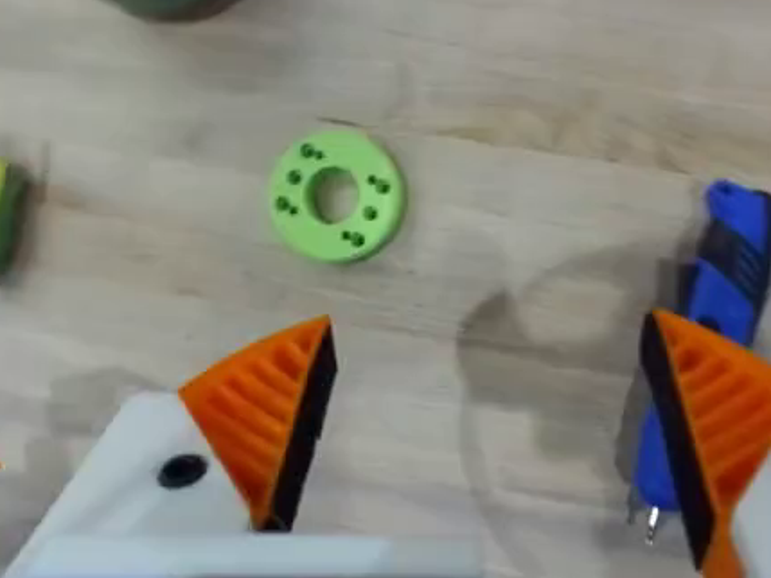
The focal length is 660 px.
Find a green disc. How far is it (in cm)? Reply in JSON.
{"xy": [335, 151], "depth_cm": 43.2}
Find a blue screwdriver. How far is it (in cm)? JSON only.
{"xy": [723, 298], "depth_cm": 38.8}
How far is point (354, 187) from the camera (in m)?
0.446
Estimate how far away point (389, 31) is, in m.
0.449
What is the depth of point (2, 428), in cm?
48.2
